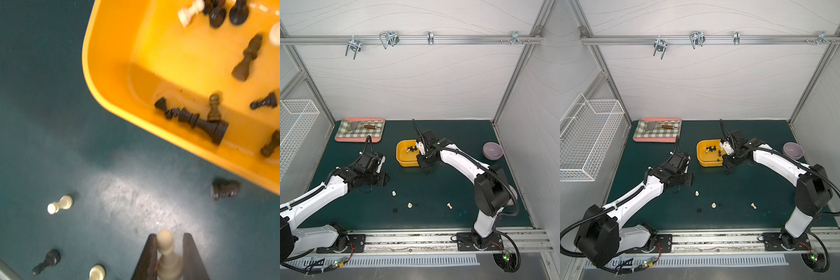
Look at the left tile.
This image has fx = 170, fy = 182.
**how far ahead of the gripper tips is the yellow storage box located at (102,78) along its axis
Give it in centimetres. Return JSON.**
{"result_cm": 11.9}

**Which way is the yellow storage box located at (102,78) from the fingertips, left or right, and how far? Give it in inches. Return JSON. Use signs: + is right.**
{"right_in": -2.5}

